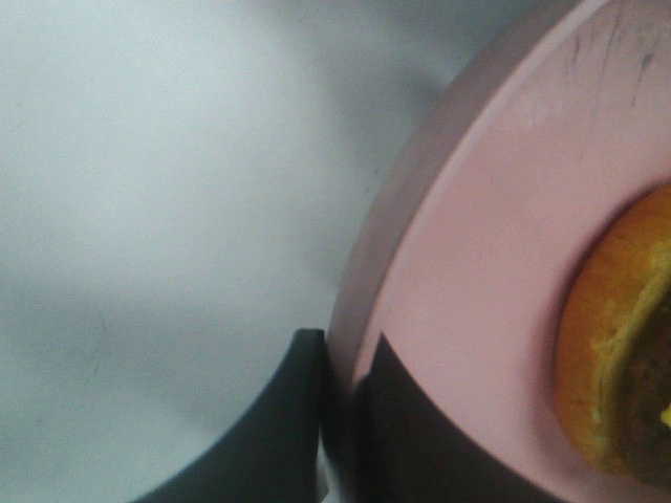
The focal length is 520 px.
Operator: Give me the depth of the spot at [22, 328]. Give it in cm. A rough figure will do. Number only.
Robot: 20
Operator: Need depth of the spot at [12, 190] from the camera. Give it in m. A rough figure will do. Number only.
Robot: 0.19
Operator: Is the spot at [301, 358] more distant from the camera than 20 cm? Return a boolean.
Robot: False
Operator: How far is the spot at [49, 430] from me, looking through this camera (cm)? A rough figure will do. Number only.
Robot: 22
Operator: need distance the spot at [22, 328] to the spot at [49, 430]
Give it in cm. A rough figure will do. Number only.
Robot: 5
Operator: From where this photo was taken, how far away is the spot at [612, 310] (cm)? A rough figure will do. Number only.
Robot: 13
